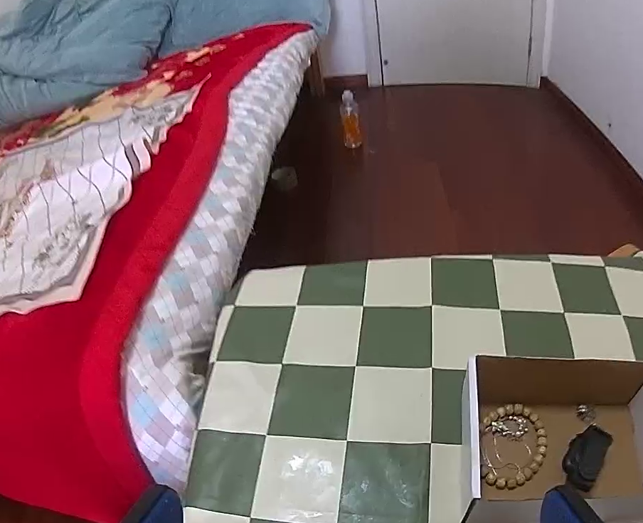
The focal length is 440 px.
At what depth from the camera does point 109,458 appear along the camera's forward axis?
40.3cm

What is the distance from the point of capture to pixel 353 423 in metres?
0.366

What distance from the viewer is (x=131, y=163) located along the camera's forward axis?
0.712m

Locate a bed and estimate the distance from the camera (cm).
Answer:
(22, 276), 56.9 cm

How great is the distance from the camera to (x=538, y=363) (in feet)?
1.021

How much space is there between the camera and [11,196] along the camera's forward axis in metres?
0.893

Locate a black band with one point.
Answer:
(587, 452)

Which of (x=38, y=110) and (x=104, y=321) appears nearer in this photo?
(x=104, y=321)

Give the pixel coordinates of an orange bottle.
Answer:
(353, 121)

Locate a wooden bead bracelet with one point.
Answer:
[514,445]

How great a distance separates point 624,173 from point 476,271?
1.324 metres

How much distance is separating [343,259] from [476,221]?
16.50 inches

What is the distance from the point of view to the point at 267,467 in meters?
0.345

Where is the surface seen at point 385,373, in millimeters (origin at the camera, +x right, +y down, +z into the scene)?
(61, 105, 400)

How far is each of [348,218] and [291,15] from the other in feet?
3.232

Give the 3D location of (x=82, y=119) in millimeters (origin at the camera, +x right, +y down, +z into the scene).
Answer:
(-791, -515, 1254)

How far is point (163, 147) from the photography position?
75.7cm

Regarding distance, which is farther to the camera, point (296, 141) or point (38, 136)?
point (296, 141)

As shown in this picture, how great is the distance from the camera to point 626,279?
1.451 feet

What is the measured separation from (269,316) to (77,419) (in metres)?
0.244

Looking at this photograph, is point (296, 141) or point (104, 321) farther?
point (296, 141)
